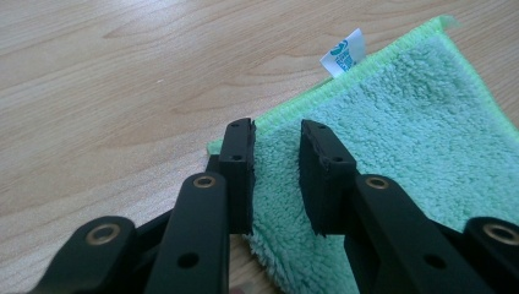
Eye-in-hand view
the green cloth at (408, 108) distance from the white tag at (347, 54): 35 mm
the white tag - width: 11 mm
